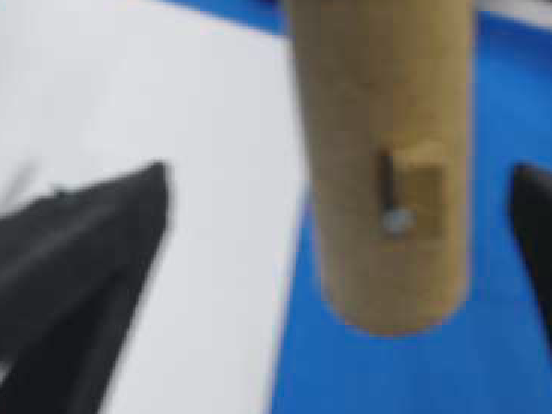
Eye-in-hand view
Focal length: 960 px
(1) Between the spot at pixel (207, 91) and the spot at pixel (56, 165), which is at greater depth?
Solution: spot at pixel (207, 91)
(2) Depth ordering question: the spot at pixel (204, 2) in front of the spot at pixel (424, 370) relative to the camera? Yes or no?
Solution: no
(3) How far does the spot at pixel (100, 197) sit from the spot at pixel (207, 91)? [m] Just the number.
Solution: 0.485
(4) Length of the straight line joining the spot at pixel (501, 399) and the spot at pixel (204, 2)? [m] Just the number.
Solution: 0.370
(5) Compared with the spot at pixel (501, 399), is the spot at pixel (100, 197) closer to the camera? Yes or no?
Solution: yes
